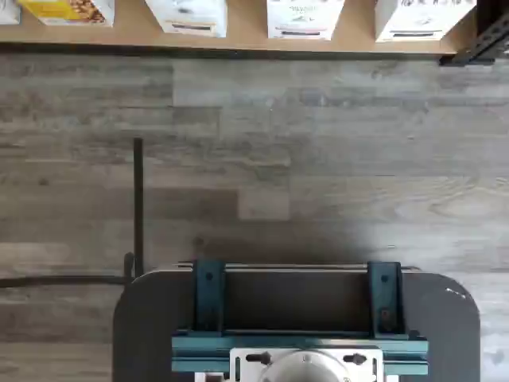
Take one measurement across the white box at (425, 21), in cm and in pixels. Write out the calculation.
Actual span ≈ 14.6 cm
Edges: (375, 21), (459, 21)
Apparent span = 459 − 375 = 84 px
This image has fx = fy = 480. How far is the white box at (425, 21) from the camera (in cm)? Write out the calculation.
Depth = focal length × actual span / apparent span = 480 × 14.6 / 84 = 83.4 cm
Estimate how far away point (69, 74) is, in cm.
100.4
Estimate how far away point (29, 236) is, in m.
1.004
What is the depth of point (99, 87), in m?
1.002
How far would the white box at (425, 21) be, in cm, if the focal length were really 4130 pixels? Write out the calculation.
Depth = focal length × actual span / apparent span = 4130 × 14.6 / 84 = 717.8 cm
